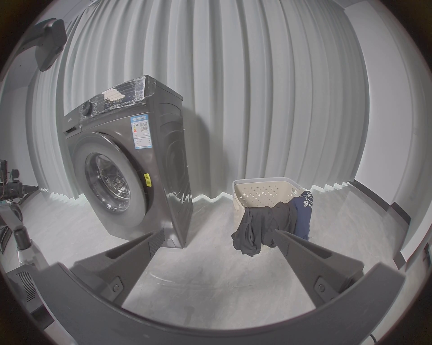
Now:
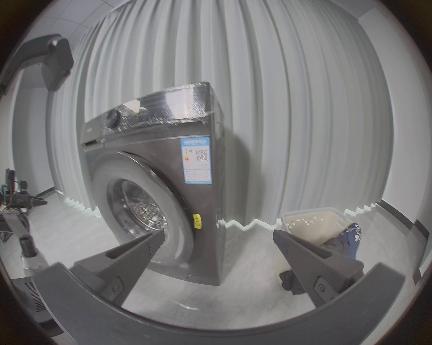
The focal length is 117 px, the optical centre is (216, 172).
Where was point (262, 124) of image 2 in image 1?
[222, 105]
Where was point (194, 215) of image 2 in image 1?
[145, 175]
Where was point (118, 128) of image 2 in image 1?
[91, 115]
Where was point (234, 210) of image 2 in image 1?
[201, 185]
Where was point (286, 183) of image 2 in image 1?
[247, 158]
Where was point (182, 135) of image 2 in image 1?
[131, 114]
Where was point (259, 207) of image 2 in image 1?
[224, 181]
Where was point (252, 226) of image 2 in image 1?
[219, 199]
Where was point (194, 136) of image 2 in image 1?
[138, 114]
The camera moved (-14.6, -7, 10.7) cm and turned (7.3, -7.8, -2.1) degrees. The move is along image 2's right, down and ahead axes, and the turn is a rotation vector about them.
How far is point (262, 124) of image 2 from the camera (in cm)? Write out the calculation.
Match in image 1: (222, 105)
Lens distortion: too large to triangulate
Estimated depth ≈ 75.5 cm
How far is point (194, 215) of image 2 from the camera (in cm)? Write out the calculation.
Match in image 1: (145, 175)
Lens distortion: too large to triangulate
Estimated depth ≈ 32.0 cm
